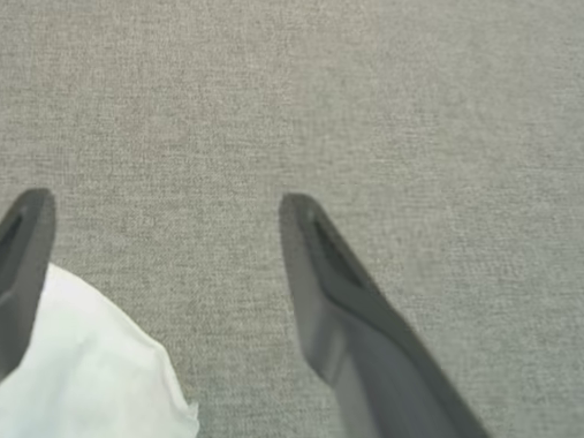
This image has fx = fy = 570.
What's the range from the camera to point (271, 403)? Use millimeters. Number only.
183

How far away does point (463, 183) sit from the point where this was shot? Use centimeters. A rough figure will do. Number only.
24

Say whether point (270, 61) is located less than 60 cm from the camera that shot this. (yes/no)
yes

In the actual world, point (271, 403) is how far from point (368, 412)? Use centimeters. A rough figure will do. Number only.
11

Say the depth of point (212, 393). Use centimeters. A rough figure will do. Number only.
18

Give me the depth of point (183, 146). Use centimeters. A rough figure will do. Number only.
21

